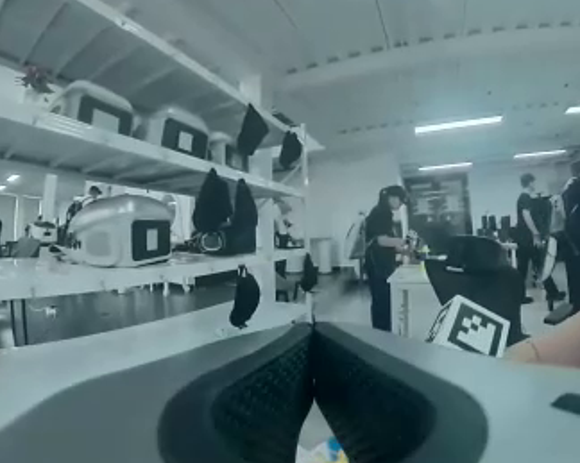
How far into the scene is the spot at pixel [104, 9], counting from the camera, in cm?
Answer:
61.8 cm.
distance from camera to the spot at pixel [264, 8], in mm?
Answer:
1743 mm.
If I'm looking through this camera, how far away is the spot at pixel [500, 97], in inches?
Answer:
114.8 in.
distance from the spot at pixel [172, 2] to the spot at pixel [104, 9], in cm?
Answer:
120.1 cm.
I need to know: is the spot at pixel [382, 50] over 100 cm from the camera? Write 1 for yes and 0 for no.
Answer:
1
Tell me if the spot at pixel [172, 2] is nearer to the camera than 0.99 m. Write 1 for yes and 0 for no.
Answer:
0
